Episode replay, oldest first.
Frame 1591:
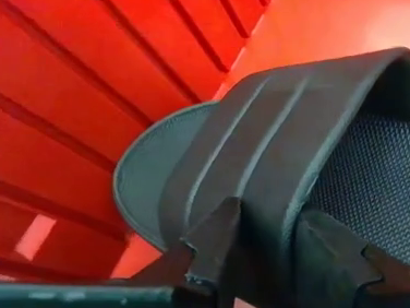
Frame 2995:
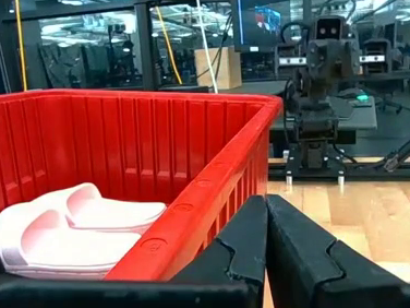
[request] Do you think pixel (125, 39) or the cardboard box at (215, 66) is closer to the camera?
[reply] cardboard box at (215, 66)
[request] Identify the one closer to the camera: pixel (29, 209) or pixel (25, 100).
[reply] pixel (29, 209)
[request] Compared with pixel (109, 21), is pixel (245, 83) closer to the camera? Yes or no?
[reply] Yes
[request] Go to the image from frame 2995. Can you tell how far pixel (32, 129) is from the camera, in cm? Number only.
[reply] 63.2
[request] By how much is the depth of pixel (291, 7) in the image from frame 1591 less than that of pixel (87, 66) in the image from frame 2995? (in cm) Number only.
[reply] 402.1
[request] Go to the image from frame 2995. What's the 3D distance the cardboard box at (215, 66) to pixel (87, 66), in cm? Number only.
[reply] 332.4
